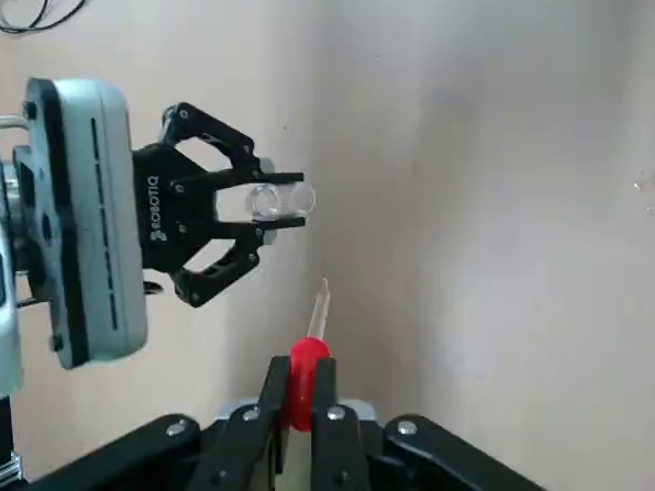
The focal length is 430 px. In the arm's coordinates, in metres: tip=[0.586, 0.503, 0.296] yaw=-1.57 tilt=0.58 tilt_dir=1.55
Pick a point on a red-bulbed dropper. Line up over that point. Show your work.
Red-bulbed dropper: pixel (308, 363)
Spot straight below the gripper: (492, 259)
Error right in the image ≈ 0.004 m
Error up in the image ≈ 0.008 m (measured parallel to the ground, though from here the point appears below the landing spot)
Image right, in the arm's axes = (cos(yaw), sin(yaw)) = (cos(-1.57), sin(-1.57)) = (0.001, -1.000)
Image up, in the arm's axes = (-sin(yaw), cos(yaw)) = (1.000, 0.001)
Move = error right × image right + error up × image up = 0.004 × (0.001, -1.000) + 0.008 × (1.000, 0.001) = (0.008, -0.004) m
Target = tip + move = (0.586, 0.503) + (0.008, -0.004) = (0.594, 0.499) m
Length of the move = √(0.008² + (-0.004)²) = 0.009 m
Lined up before moving (within 0.02 m)? 0.009 < 0.02, so yes
